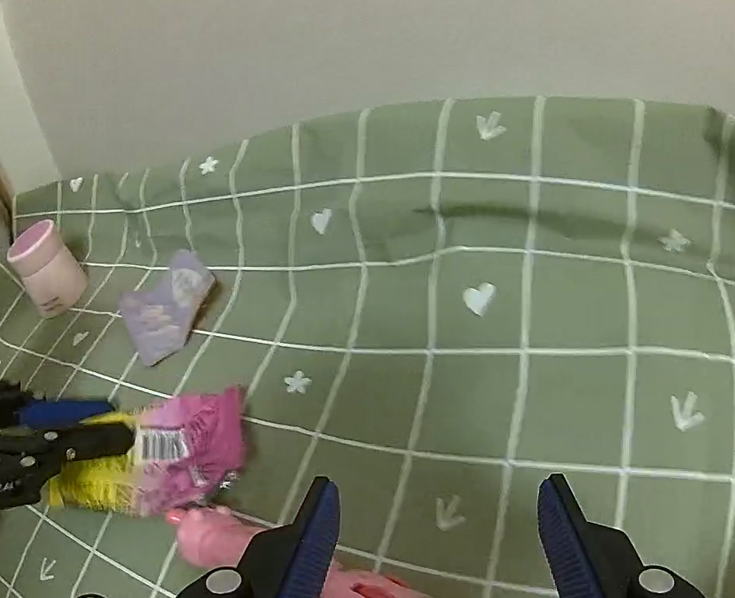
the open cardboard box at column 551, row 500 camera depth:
not in the image
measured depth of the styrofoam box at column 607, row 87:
not in the image
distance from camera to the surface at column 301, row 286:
28.3 centimetres
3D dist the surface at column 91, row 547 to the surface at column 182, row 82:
28.7 centimetres
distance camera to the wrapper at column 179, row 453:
21.3 centimetres
